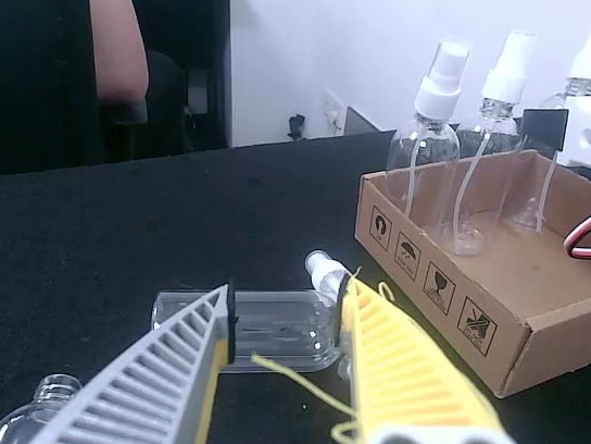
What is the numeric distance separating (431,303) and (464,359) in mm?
35

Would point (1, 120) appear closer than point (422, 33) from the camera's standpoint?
Yes

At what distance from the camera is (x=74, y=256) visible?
0.33m

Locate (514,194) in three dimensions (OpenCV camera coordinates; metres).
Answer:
(0.174, -0.022, 0.397)

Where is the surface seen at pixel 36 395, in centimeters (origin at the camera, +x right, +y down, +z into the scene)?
(-11.7, 7.8, 22.3)

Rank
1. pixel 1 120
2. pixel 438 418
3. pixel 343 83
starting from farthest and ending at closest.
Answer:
pixel 343 83, pixel 1 120, pixel 438 418

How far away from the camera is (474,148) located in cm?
31.4

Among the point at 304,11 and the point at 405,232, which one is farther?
the point at 304,11

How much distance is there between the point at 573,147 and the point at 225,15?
4.683ft

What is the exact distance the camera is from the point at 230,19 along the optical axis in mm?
1532

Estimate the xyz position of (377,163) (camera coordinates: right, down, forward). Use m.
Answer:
(0.077, -0.054, 0.463)

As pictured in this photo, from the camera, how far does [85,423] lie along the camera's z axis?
79mm

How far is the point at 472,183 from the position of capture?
330mm

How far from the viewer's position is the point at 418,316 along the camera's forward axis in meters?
0.30

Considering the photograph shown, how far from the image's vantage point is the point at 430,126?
0.960 feet

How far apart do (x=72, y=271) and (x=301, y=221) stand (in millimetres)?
164

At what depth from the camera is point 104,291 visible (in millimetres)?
306

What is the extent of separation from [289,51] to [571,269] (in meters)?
1.41

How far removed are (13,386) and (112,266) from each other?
97 mm

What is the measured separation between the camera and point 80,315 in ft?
0.95

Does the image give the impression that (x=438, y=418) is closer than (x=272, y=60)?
Yes

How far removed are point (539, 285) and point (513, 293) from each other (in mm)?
22

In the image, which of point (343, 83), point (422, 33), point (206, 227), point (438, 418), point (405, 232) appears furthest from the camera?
point (343, 83)
